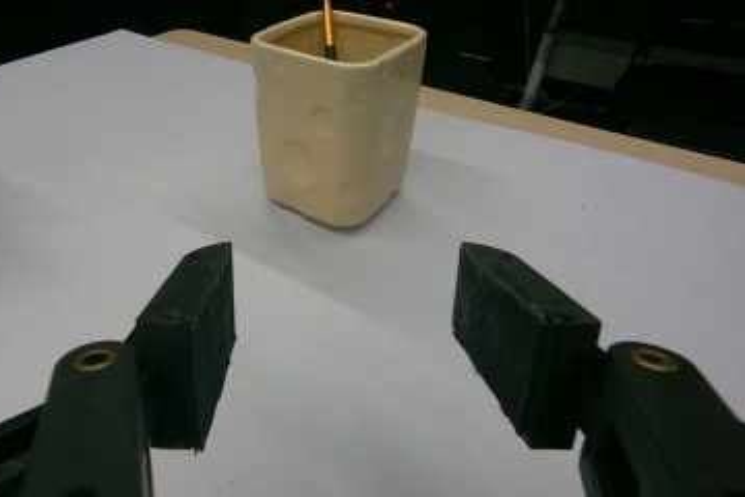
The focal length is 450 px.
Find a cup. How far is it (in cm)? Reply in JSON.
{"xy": [336, 106], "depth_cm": 23.2}
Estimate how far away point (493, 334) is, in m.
0.084
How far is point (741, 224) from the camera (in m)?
0.290
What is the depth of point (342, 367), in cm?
21.5
